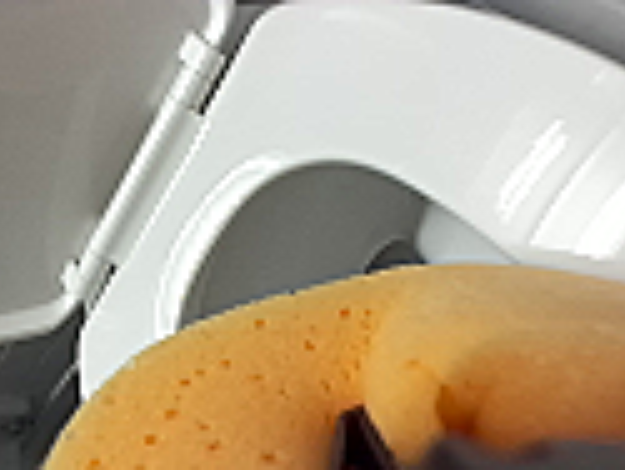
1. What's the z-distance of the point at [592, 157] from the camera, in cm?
Estimated at 18.7 centimetres.
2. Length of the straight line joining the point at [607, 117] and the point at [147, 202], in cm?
Estimated: 27.9 centimetres.
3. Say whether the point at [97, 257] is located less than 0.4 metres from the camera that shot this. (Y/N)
Y.
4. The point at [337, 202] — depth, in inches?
Estimated at 12.7 inches.
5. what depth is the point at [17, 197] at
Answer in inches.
Depth: 11.4 inches.
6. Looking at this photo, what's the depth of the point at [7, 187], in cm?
About 28.4 centimetres.
